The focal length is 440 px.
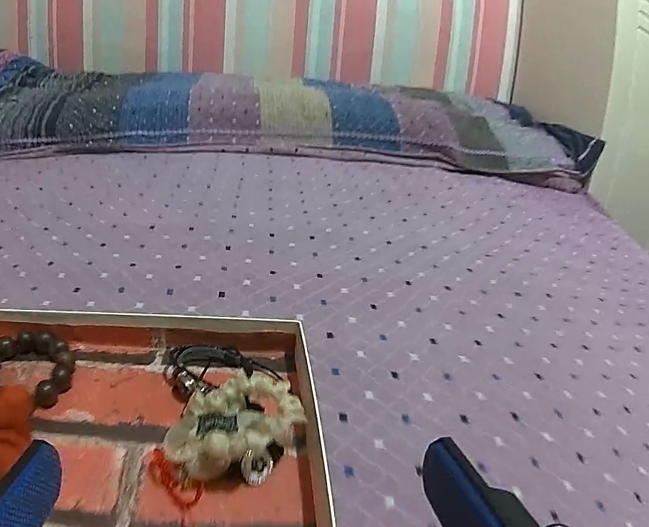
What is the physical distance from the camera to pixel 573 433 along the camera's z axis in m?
0.33

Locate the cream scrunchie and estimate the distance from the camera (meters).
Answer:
(230, 429), 0.256 meters

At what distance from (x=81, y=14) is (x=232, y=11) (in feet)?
1.85

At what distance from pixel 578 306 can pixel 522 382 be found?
23.0 centimetres

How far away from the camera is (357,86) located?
1.26m

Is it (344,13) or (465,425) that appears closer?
(465,425)

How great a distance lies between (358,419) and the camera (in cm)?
32.2

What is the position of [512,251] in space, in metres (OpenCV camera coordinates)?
(0.303, -0.027, 0.664)

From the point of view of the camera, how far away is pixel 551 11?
4.072ft

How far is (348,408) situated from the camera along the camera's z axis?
0.33 metres

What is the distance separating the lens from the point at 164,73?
1333 mm

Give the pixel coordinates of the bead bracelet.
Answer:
(27,362)

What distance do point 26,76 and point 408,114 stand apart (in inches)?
47.51

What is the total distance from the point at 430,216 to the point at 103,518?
0.67 meters

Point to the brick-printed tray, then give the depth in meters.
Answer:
[320,488], 0.237 meters

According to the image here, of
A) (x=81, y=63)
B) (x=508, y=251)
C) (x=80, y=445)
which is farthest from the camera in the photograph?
(x=81, y=63)

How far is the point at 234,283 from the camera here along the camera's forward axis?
18.14 inches

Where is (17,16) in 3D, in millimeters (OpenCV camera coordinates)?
(-1103, -1030, 1210)

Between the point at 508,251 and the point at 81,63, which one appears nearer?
the point at 508,251

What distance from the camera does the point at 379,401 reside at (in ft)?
1.12
